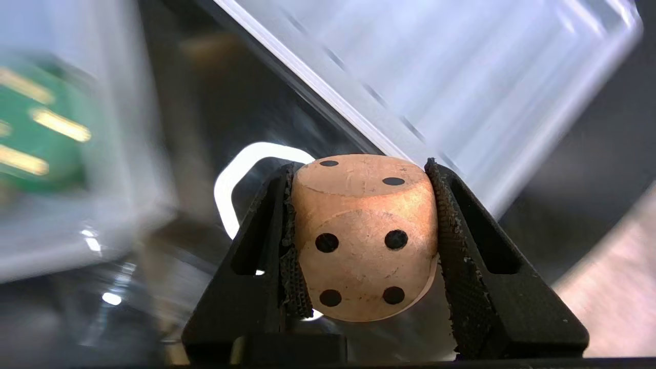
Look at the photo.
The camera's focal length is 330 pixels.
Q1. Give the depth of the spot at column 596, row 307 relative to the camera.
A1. about 65.6 centimetres

